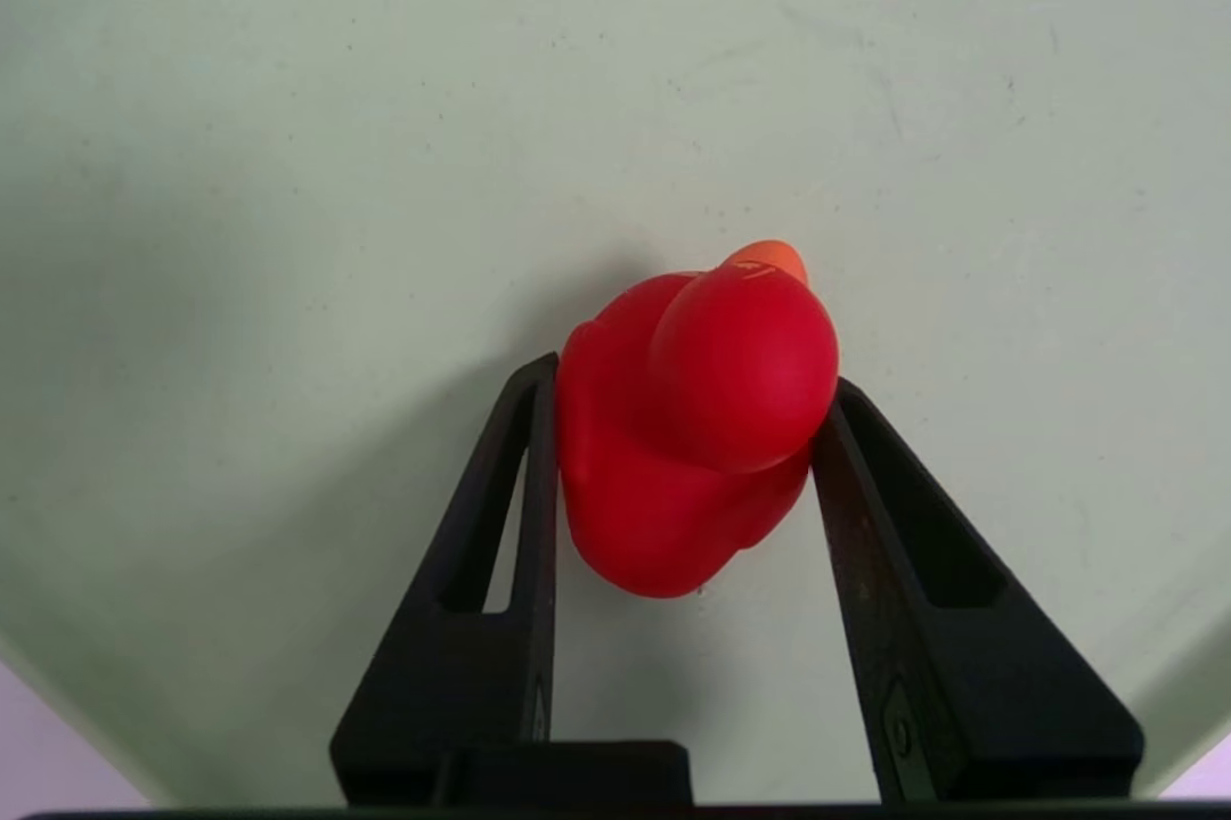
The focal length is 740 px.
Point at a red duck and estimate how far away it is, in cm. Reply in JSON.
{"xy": [695, 421], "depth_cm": 10.6}
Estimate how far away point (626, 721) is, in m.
0.137
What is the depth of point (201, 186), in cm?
12.2
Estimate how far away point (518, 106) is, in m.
0.127
